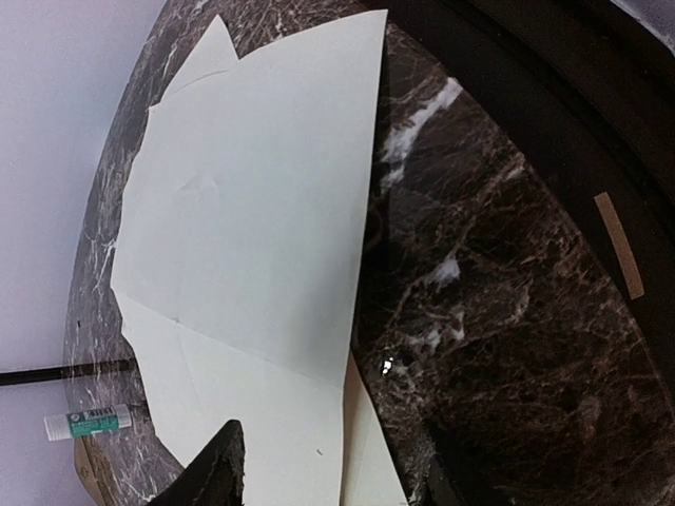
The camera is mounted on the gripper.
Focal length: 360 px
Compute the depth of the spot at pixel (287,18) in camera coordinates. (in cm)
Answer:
13.9 cm
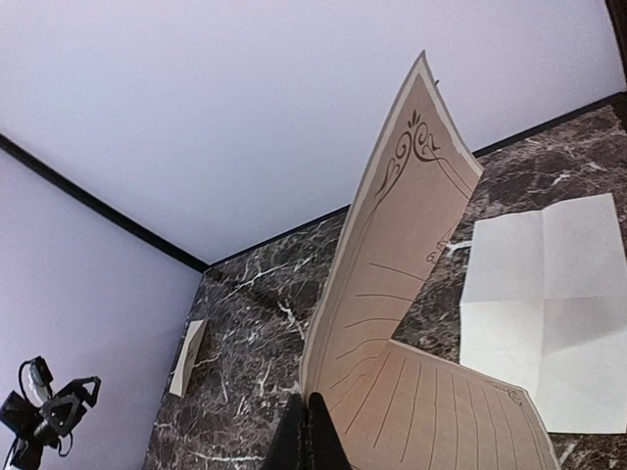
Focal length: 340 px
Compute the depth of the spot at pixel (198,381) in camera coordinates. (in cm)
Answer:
73.2 cm
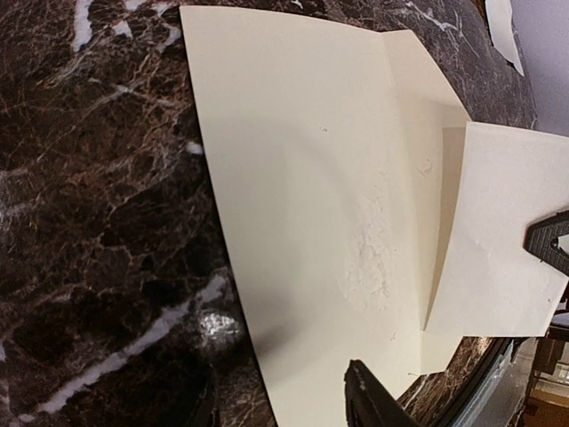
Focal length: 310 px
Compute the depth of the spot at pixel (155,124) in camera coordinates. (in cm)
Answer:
8.5 cm
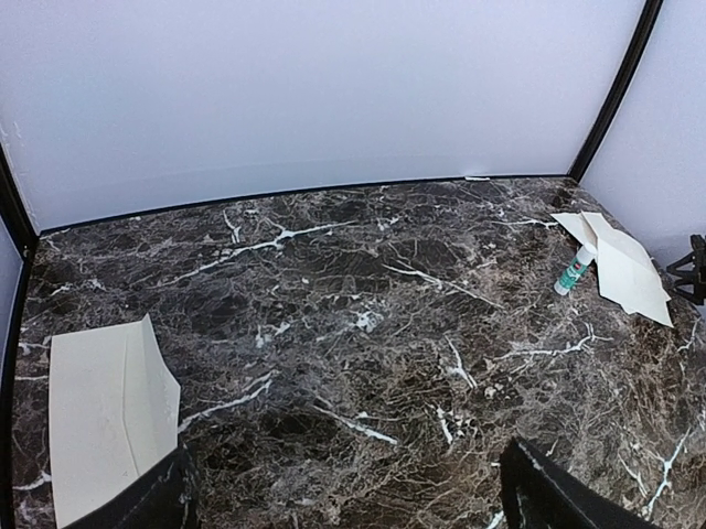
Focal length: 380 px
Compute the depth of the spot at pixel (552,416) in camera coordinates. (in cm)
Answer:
35.9 cm
